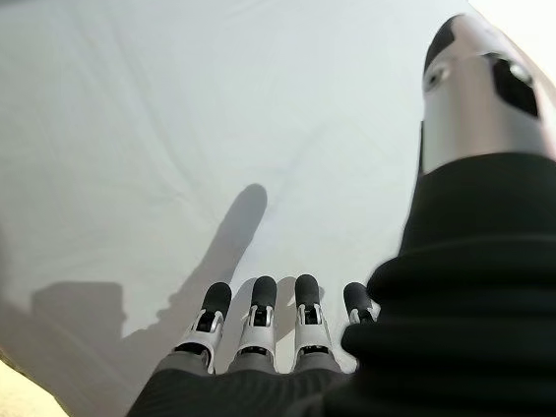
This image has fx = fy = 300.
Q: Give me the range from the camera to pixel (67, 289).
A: 17.1 cm.
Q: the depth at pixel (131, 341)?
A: 18.1 cm.
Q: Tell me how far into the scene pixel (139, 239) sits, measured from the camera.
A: 17.2 cm.
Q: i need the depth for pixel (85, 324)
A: 17.5 cm.
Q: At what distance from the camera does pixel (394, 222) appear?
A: 19.1 cm.
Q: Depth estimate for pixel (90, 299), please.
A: 17.3 cm.
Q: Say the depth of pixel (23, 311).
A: 17.2 cm.
